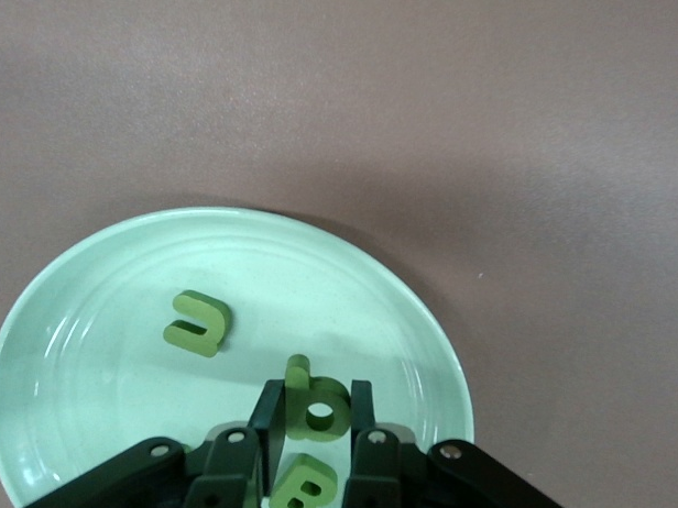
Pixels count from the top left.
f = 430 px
Operator: Depth of the spot at pixel (361, 233) from the viewer?
Robot: 0.18m
Operator: Depth of the green plate near (88, 277) from the viewer?
Robot: 0.17m
Operator: Depth of the spot at pixel (84, 80) from the viewer?
Robot: 0.17m
Operator: Depth of the spot at pixel (17, 495) from the viewer?
Robot: 0.18m
Operator: Depth of the spot at pixel (288, 474) from the viewer?
Robot: 0.20m
Operator: Depth of the spot at pixel (480, 284) from the viewer?
Robot: 0.18m
